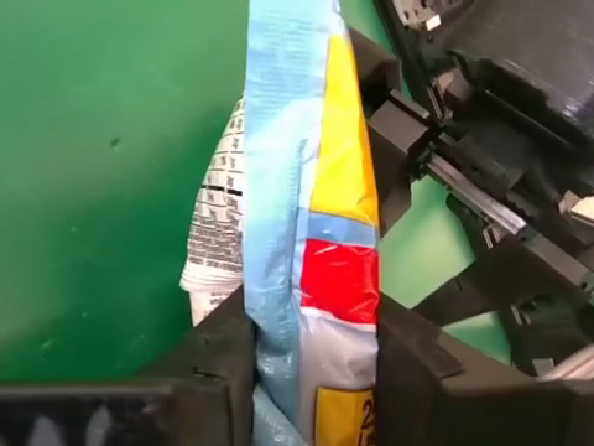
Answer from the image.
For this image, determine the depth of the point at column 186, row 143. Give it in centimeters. 14.4 cm.
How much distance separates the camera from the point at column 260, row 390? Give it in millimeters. 83 mm.
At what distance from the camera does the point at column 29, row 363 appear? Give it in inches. 3.5 in.
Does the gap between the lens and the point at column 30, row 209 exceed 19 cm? No.
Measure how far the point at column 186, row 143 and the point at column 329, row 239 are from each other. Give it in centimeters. 8.7 cm.
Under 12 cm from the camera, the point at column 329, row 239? Yes.
